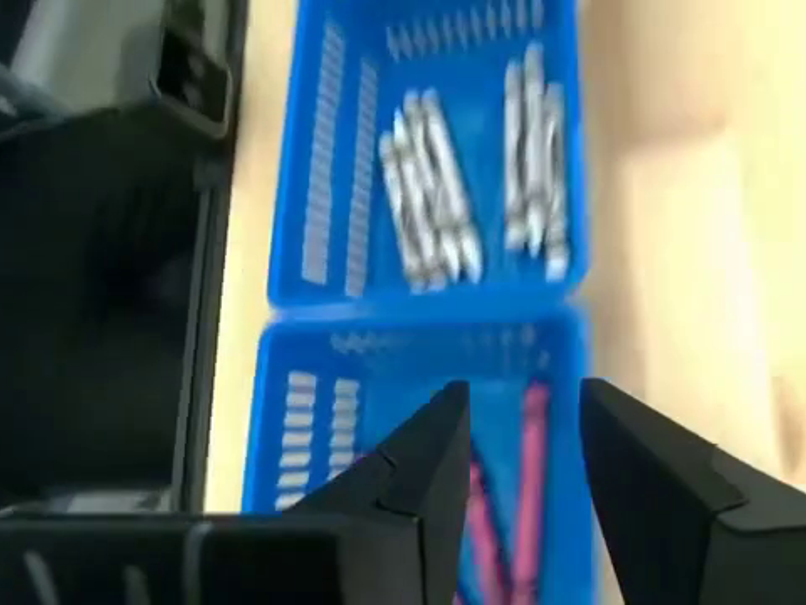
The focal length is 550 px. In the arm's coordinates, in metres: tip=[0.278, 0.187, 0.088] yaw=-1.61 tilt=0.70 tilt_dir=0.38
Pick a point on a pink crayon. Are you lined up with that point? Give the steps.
Pink crayon: at (538, 395)
Spot straight below the gripper: (597, 424)
Gap right in the picture: about -0.019 m
Gap up in the picture: about 0.010 m
Picture right, in the arm's axes = (cos(yaw), sin(yaw)) = (cos(-1.61), sin(-1.61)) = (-0.039, -0.999)
Picture up, in the arm's axes = (-sin(yaw), cos(yaw)) = (0.999, -0.039)
Move = gap right * picture right + gap up * picture up = -0.019 * (-0.039, -0.999) + 0.010 * (0.999, -0.039) = (0.011, 0.019) m
New position = tip + move = (0.278, 0.187) + (0.011, 0.019) = (0.289, 0.206) m
Distance to move = sqrt(0.011^2 + 0.019^2) = 0.022 m
Lined up (within 0.02 m)? 0.022 >= 0.02, so no
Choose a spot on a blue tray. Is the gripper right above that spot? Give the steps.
Blue tray: at (380, 47)
Spot straight below the gripper: (597, 424)
Gap right in the picture: about -0.089 m
Gap up in the picture: about 0.175 m
Picture right, in the arm's axes = (cos(yaw), sin(yaw)) = (cos(-1.61), sin(-1.61)) = (-0.039, -0.999)
Picture up, in the arm's axes = (-sin(yaw), cos(yaw)) = (0.999, -0.039)
Move = gap right * picture right + gap up * picture up = -0.089 * (-0.039, -0.999) + 0.175 * (0.999, -0.039) = (0.178, 0.082) m
New position = tip + move = (0.278, 0.187) + (0.178, 0.082) = (0.456, 0.269) m
Distance to move = sqrt(0.178^2 + 0.082^2) = 0.196 m
Lined up (within 0.02 m)? 0.196 >= 0.02, so no
